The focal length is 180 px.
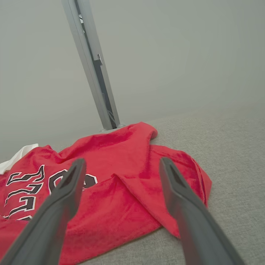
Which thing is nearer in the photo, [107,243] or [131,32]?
[107,243]

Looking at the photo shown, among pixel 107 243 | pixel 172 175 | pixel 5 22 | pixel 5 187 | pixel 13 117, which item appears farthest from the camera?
pixel 13 117

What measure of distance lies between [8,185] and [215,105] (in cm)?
69.8

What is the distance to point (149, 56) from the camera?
616mm

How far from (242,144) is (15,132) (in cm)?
73.0

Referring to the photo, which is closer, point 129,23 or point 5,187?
point 5,187

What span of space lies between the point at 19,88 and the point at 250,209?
70.2cm

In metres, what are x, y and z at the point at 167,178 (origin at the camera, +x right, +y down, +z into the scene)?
(0.016, 0.022, 0.086)

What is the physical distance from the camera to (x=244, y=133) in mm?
292

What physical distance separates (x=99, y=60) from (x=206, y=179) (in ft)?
1.760

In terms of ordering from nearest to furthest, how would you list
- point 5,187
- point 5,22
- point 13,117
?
point 5,187 → point 5,22 → point 13,117

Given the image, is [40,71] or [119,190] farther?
[40,71]

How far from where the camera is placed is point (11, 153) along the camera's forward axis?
70.3 centimetres

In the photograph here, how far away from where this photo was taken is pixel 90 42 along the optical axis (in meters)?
0.586

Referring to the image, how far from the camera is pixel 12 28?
0.537 metres

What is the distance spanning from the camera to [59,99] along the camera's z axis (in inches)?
25.25

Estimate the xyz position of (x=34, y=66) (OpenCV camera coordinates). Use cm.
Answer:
(-32.1, -21.8, 58.8)

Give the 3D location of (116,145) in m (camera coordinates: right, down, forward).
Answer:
(-0.028, 0.023, 0.313)

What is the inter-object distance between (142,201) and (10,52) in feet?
2.099

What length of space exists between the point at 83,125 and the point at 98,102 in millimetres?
110

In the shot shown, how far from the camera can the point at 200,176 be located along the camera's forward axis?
0.644 feet

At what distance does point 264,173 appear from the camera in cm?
21.2

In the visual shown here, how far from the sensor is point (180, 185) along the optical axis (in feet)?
0.265
